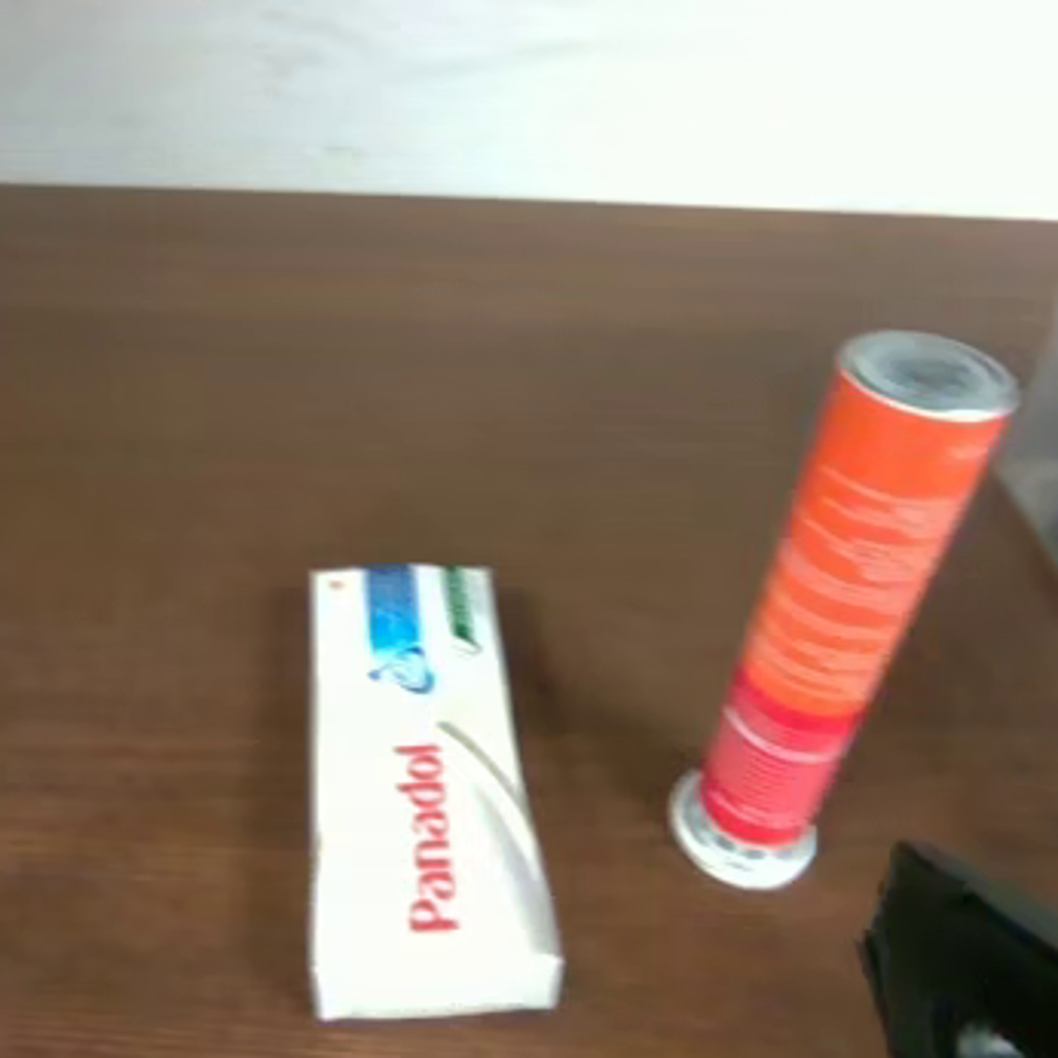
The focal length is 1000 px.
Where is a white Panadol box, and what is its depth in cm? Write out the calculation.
Location: (432, 891)
Endpoints: (313, 791), (521, 791)
Apparent size = 521 - 313 = 208 px
Physical size: about 4.8 cm
Distance from the camera = focal length * physical size / apparent size = 1000 * 4.8 / 208 = 23.1 cm
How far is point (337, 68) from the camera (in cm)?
52.7
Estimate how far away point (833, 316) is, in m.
0.47
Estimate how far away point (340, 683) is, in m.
0.26
